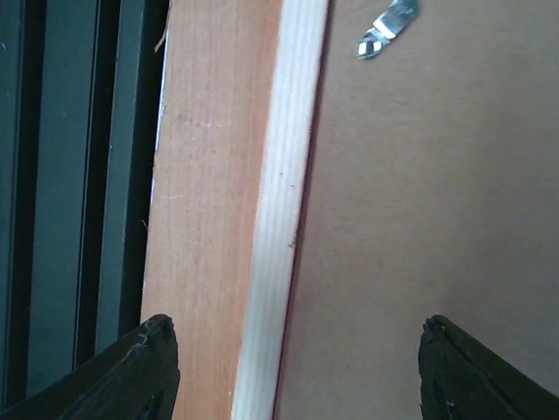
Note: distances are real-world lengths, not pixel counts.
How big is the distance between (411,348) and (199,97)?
12.4 cm

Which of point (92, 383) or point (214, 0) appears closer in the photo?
point (92, 383)

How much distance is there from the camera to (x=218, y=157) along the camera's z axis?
14.5 cm

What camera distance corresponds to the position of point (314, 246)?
0.475 feet

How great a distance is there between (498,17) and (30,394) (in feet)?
0.769

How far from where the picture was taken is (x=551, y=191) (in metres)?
0.131

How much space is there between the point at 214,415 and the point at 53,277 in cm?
8.6

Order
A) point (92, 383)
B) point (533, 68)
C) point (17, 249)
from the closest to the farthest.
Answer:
point (92, 383), point (533, 68), point (17, 249)

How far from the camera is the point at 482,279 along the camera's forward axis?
0.454 ft

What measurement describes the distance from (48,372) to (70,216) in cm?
6.7

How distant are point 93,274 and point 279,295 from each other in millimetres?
76

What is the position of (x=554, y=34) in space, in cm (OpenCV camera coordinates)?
(9.4, -6.0, 12.5)

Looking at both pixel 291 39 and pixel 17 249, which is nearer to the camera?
pixel 291 39

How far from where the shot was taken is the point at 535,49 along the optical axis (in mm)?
127

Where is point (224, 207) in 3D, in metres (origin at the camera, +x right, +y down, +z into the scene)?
(-0.021, -0.001, 0.147)

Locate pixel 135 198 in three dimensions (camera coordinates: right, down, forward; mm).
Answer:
(-56, -5, 152)

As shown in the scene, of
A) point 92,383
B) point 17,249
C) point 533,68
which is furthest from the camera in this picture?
point 17,249

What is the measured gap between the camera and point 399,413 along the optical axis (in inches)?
5.89

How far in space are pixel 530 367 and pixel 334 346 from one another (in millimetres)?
73

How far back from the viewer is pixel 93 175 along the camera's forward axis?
0.152 m

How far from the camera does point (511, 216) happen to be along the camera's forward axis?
0.439 feet

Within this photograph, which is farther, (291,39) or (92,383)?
(291,39)

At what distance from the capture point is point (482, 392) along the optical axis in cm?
6.4
